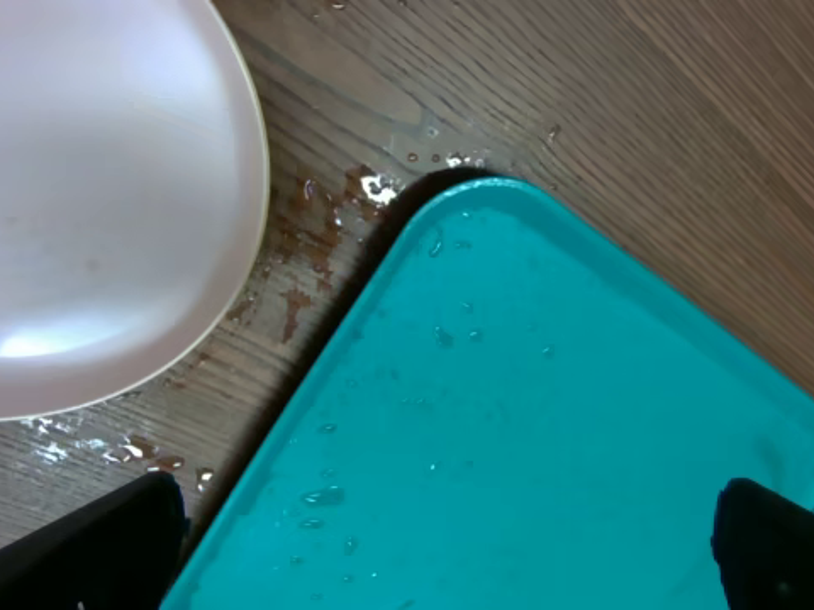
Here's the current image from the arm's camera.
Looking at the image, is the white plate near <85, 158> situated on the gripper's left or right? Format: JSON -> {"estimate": "left"}
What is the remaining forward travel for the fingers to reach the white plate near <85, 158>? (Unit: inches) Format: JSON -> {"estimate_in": 5.2}
